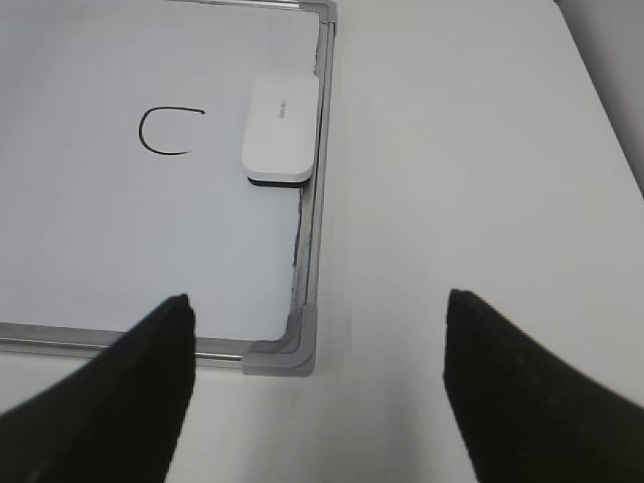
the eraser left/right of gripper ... Left
